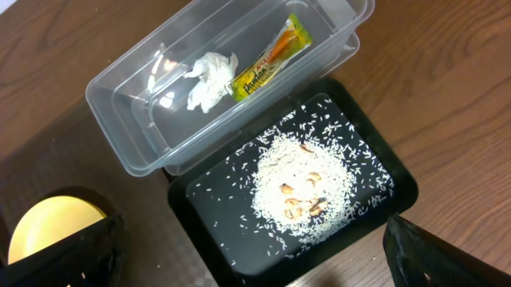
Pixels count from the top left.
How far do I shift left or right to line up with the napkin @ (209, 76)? left by 2.4 inches
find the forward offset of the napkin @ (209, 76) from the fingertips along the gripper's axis ~11.4 inches
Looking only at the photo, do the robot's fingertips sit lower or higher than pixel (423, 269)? higher
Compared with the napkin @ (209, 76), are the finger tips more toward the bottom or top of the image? bottom
